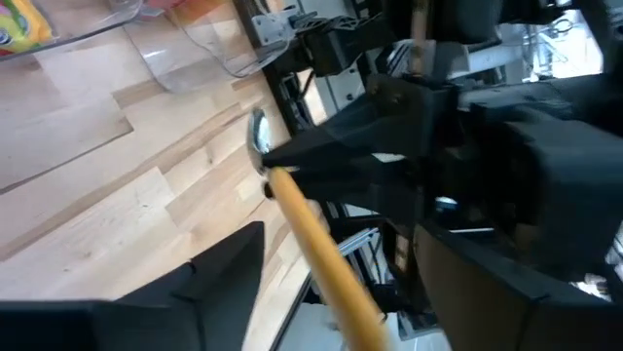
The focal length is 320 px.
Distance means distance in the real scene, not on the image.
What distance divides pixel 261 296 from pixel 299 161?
1.262 ft

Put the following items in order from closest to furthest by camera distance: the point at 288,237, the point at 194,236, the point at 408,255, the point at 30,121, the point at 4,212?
the point at 408,255
the point at 4,212
the point at 30,121
the point at 194,236
the point at 288,237

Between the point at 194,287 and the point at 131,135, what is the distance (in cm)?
33.2

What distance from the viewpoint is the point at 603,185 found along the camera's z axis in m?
0.101

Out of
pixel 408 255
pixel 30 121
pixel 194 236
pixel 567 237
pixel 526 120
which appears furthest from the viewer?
pixel 194 236

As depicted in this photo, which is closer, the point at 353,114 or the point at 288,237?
the point at 353,114

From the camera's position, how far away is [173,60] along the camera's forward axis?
39.5 cm

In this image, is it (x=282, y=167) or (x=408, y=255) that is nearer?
(x=282, y=167)

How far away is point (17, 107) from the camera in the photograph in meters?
0.256

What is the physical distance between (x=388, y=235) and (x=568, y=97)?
13.1 centimetres

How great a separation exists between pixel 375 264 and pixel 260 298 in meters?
0.433

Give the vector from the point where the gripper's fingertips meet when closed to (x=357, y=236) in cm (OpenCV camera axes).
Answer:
(8.0, 10.1, 54.4)

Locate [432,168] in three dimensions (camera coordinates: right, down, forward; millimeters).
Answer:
(60, -5, 160)

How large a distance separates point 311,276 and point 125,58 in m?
0.462

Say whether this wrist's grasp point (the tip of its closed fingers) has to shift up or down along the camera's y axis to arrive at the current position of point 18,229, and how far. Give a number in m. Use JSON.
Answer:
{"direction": "down", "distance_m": 0.021}

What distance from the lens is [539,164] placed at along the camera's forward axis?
11.1 centimetres

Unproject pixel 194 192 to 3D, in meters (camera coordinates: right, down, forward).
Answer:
(-0.152, 0.018, 0.397)

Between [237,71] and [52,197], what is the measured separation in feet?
1.035

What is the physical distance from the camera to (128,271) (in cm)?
31.3

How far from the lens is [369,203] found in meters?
0.161

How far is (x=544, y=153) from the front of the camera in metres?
0.113

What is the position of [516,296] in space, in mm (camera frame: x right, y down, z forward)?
(40, 23, 61)

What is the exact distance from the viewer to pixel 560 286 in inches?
2.51

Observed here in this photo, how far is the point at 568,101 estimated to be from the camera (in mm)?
159

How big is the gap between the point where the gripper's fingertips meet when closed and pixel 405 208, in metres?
0.058

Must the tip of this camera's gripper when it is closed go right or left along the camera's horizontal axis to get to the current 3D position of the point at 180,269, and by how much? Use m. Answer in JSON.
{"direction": "left", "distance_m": 0.040}
